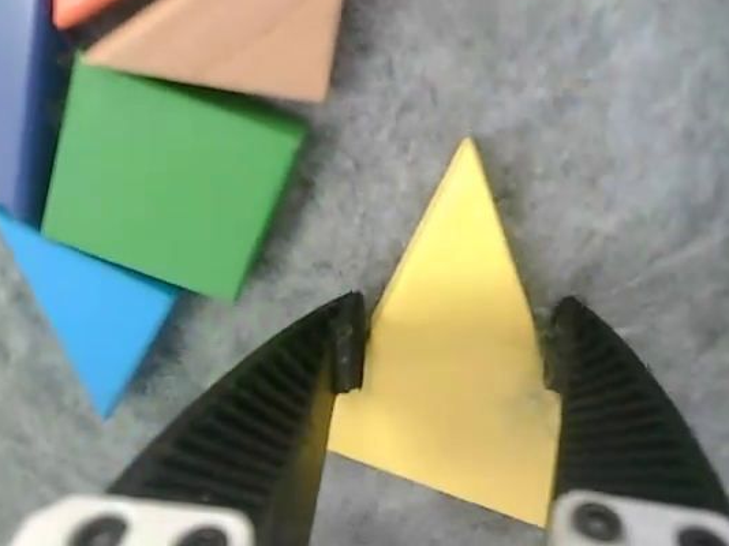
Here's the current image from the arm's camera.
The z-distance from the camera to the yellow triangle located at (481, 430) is 12.8 centimetres.
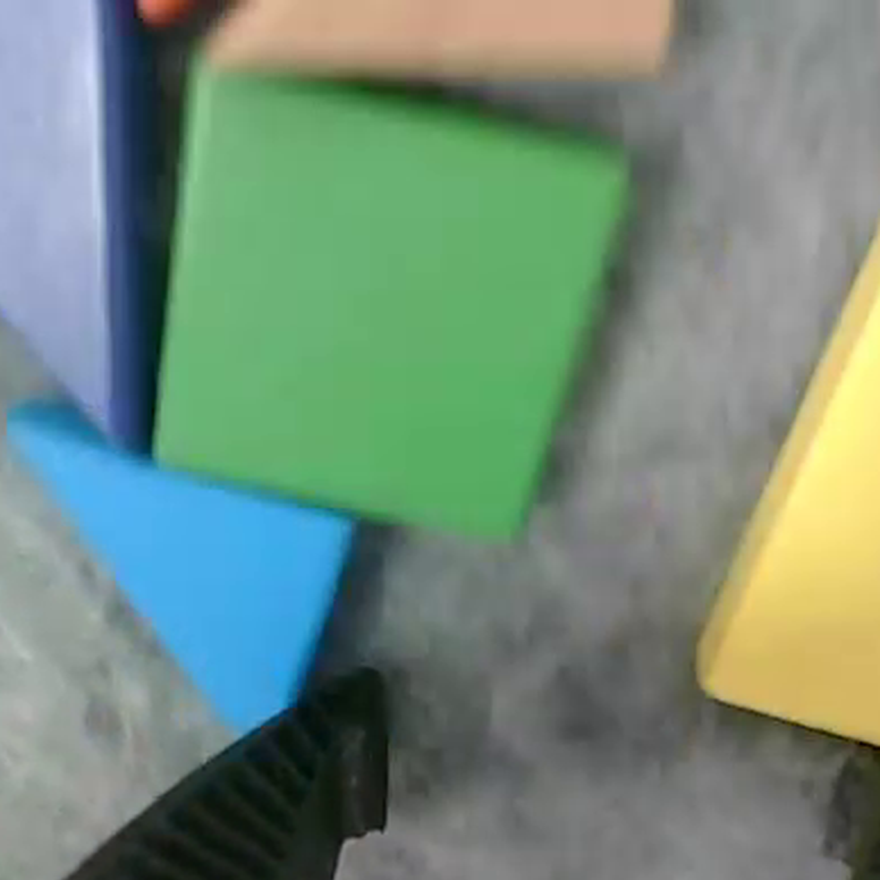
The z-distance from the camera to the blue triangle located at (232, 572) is 10.6 centimetres.
